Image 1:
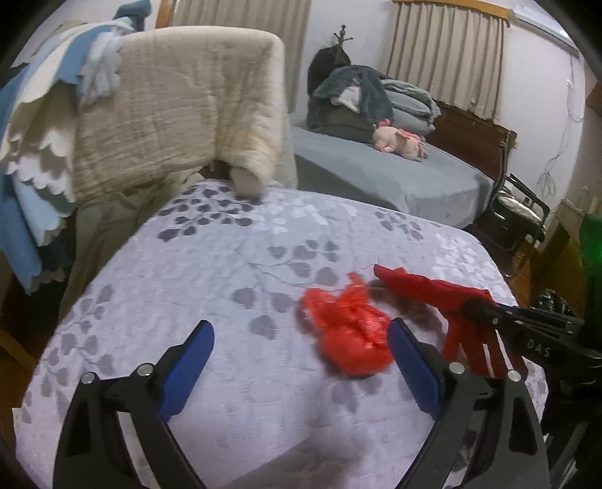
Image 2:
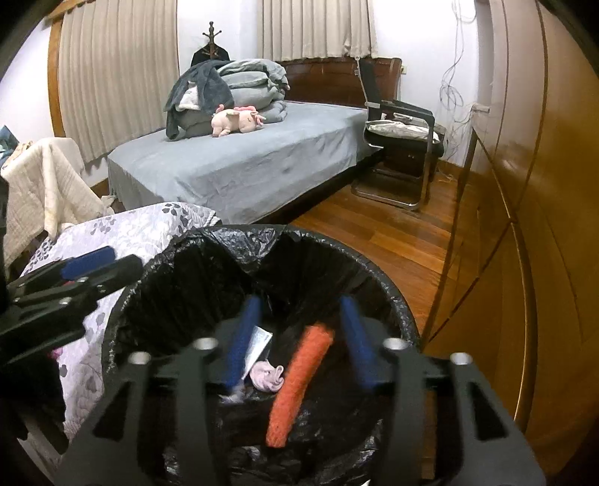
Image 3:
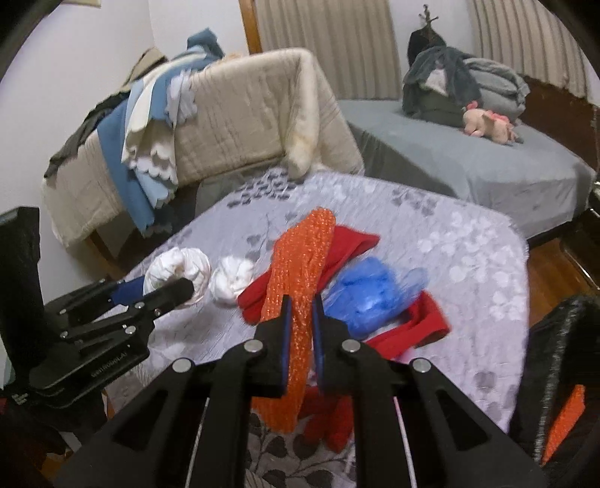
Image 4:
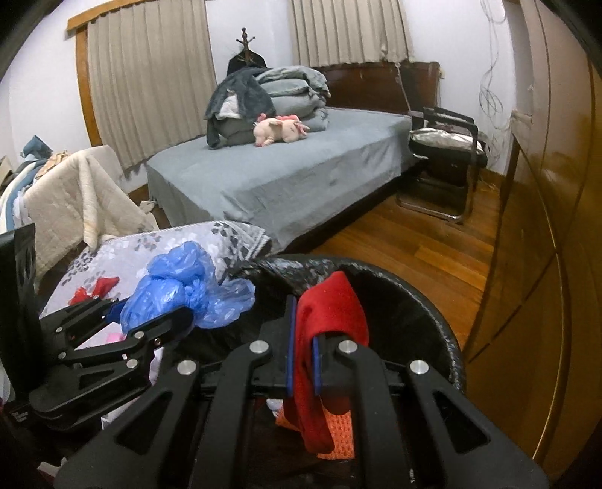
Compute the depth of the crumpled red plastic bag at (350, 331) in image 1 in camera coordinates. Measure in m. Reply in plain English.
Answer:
The estimated depth of the crumpled red plastic bag at (350, 331) in image 1 from the camera is 0.155 metres.
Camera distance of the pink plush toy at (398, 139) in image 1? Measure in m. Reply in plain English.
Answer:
Looking through the camera, the pink plush toy at (398, 139) in image 1 is about 1.019 metres away.
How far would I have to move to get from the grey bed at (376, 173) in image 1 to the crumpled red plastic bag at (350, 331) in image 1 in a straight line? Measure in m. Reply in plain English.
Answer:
From the grey bed at (376, 173) in image 1 to the crumpled red plastic bag at (350, 331) in image 1 it is 0.632 metres.
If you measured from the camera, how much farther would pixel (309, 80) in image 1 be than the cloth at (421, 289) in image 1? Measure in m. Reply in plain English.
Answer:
Measured from the camera, pixel (309, 80) in image 1 sits behind the cloth at (421, 289) in image 1 by 1.937 metres.
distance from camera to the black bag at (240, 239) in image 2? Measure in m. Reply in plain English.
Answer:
The black bag at (240, 239) in image 2 has a depth from the camera of 0.305 metres.
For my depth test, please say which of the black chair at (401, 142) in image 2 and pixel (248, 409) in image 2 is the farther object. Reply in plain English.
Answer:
Looking at the black chair at (401, 142) in image 2 and pixel (248, 409) in image 2, the one further back is the black chair at (401, 142) in image 2.
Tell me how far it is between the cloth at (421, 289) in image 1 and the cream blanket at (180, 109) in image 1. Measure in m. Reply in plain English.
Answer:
The real-world distance between the cloth at (421, 289) in image 1 and the cream blanket at (180, 109) in image 1 is approximately 0.410 metres.
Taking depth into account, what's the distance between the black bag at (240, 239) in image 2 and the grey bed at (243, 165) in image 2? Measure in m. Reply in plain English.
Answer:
The real-world distance between the black bag at (240, 239) in image 2 and the grey bed at (243, 165) in image 2 is approximately 0.629 metres.
